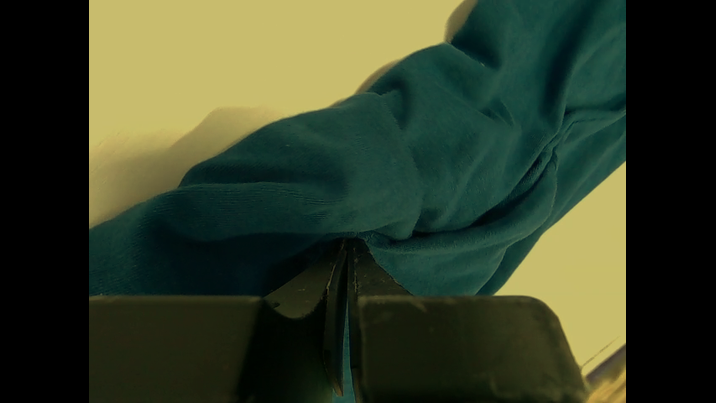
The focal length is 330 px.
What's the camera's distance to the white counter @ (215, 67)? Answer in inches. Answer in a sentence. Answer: That's 3.7 in.
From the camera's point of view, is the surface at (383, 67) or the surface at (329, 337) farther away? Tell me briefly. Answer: The surface at (383, 67), I'd say.
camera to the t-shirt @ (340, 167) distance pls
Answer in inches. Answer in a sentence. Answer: I'd estimate 4.4 in.
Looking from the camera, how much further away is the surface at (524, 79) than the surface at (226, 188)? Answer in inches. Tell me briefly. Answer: 1.7 in behind.
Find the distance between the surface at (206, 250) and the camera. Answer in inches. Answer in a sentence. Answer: It's 4.4 in away.
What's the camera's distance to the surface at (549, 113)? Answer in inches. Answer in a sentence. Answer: Its depth is about 6.2 in.
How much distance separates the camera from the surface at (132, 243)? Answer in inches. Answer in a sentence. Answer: It's 3.9 in away.
